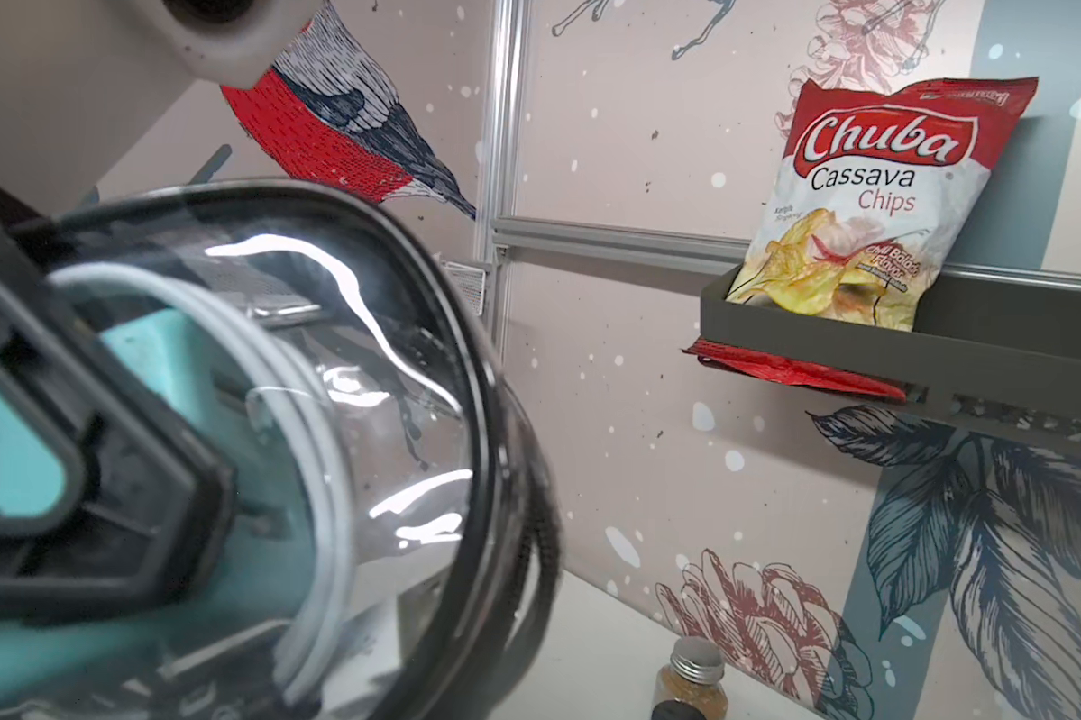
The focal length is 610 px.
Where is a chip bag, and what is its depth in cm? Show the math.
Position in the image: (890, 158)
Opposite edges: (784, 154), (965, 219)
Size in the image = √((965 − 784)² + (219 − 154)²) = 192 px
Actual size ≈ 15.9 cm
Depth = focal length × actual size / size in the image = 610 × 15.9 / 192 = 50.5 cm
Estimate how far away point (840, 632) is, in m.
0.65
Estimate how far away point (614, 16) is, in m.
0.72
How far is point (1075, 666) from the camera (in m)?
0.52
